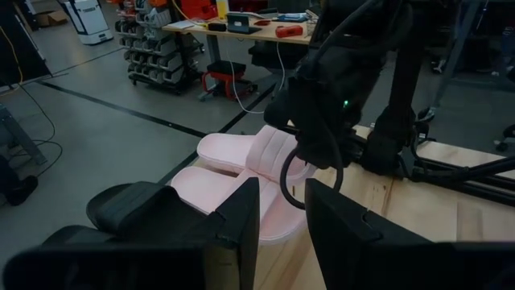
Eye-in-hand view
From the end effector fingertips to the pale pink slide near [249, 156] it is thirty-six centimetres.
